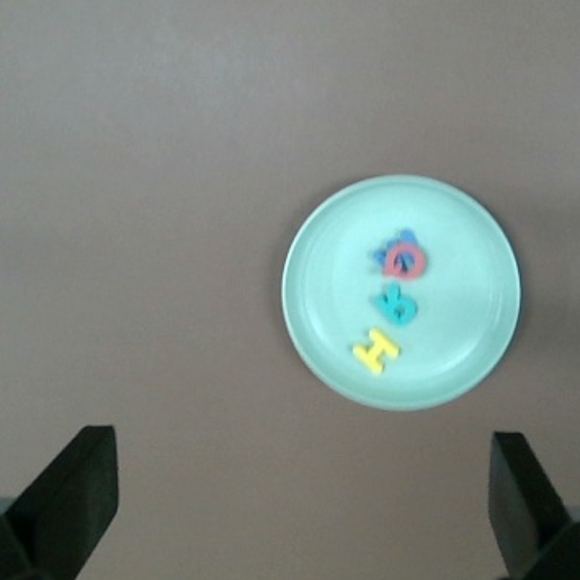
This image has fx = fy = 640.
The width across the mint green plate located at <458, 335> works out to 7.9 in.
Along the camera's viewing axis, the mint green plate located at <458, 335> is 21.8 in out.
